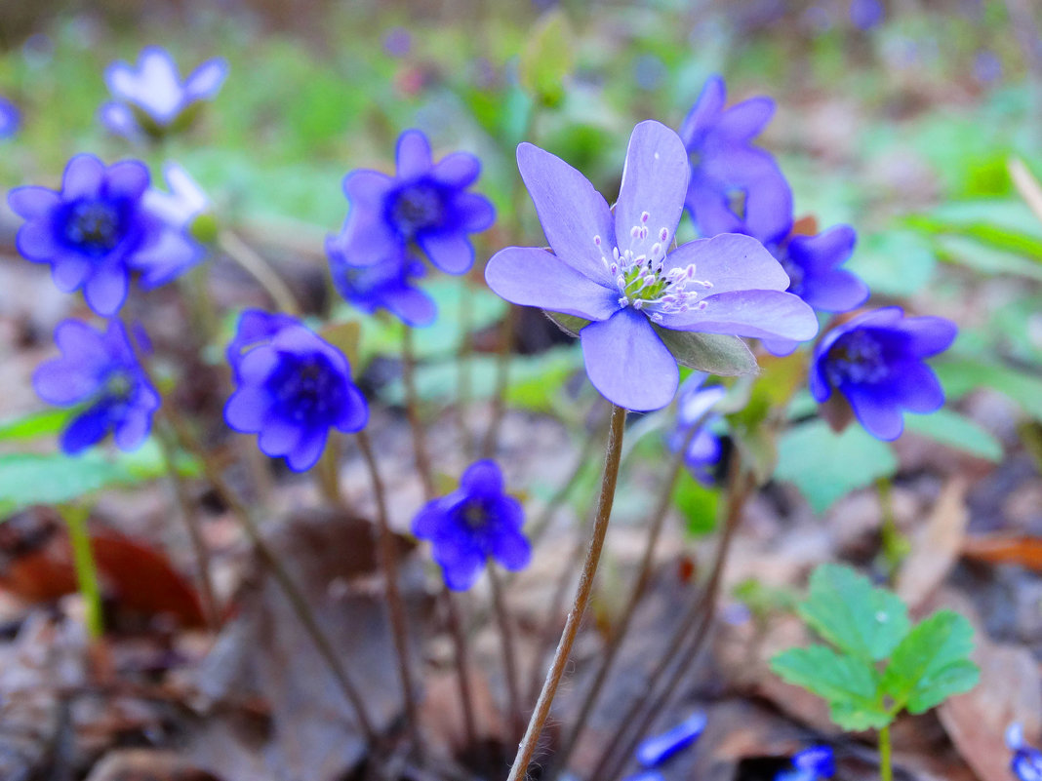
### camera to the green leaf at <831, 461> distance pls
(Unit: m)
0.160 metres

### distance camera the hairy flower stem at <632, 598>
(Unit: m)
0.138 metres

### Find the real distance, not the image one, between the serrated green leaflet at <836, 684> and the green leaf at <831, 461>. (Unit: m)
0.043 metres

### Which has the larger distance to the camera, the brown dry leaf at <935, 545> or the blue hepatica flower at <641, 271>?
the brown dry leaf

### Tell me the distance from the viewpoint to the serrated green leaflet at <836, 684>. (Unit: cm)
12.4 centimetres

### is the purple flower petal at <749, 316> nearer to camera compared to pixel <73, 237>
yes

